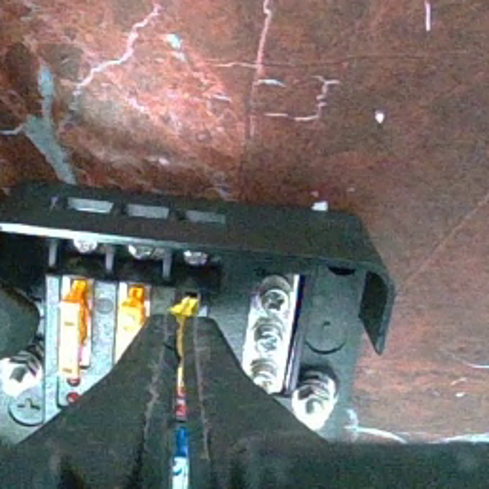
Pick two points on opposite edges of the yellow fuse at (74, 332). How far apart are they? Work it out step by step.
True size ≈ 2.2 cm
Edge pixels: (74, 279), (74, 378)
Size in pixels = 378 - 279 = 99 px
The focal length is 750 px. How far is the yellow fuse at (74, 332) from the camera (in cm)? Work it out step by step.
Depth = focal length · true size / size in pixels = 750 · 2.2 / 99 = 16.7 cm
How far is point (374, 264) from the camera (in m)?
0.15
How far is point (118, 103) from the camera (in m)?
0.17
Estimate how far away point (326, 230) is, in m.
0.16
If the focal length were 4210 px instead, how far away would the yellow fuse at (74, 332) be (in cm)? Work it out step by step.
Depth = focal length · true size / size in pixels = 4210 · 2.2 / 99 = 93.6 cm
